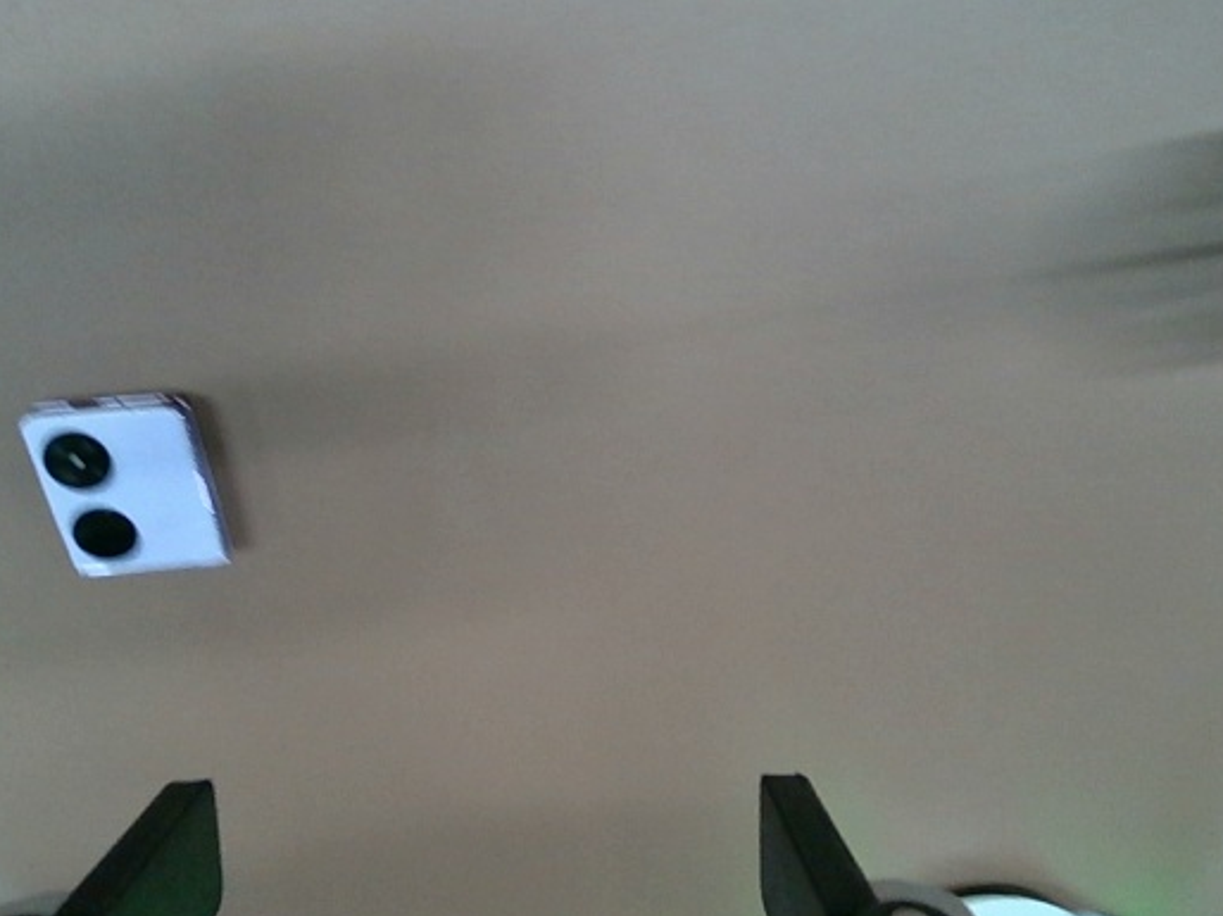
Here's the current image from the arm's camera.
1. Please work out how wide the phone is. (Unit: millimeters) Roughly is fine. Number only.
77
